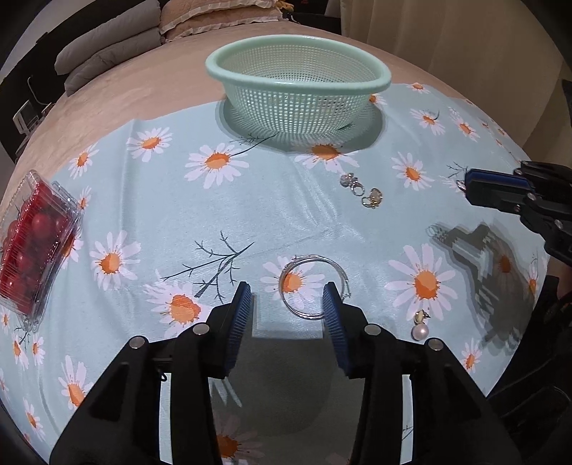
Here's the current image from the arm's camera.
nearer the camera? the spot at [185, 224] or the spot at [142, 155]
the spot at [185, 224]
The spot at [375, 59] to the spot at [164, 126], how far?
27.7 cm
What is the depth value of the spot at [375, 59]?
19.5 cm
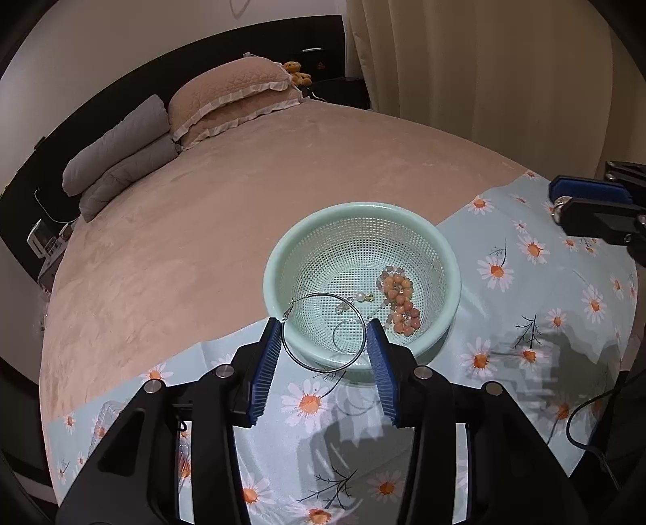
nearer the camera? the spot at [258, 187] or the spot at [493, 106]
the spot at [258, 187]
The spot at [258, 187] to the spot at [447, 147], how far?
51.6 cm
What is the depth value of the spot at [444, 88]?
92.1 cm
